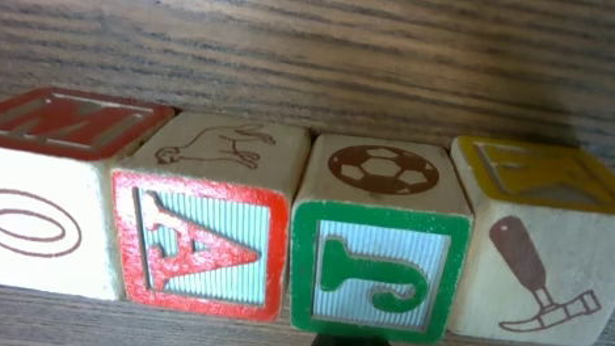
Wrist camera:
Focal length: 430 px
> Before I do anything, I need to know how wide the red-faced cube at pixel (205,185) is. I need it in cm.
About 2.9 cm.
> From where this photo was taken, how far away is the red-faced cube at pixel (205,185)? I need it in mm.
About 68 mm.
